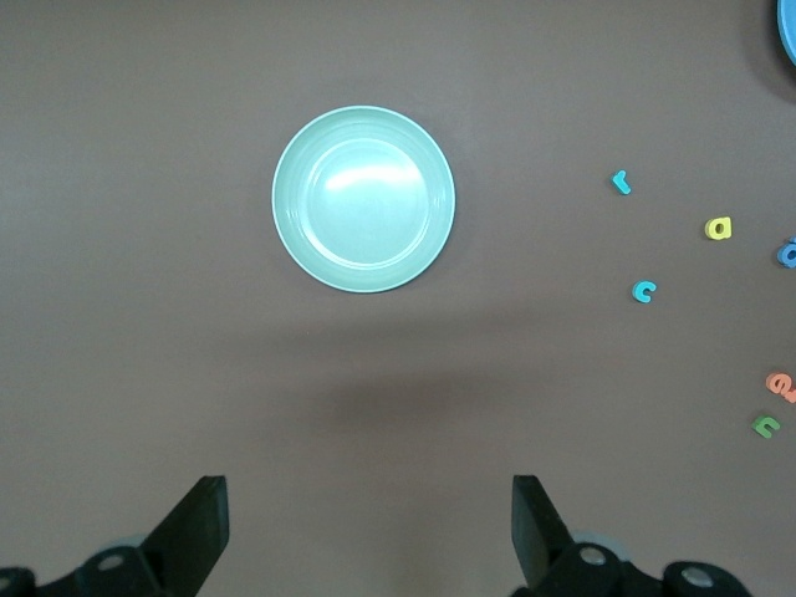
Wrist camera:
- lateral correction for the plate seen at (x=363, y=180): Left.
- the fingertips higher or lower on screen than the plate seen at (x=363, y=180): Lower.
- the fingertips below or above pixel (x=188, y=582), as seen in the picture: Above.
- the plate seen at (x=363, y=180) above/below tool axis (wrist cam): 16.5cm up.
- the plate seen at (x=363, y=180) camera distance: 53.4cm.
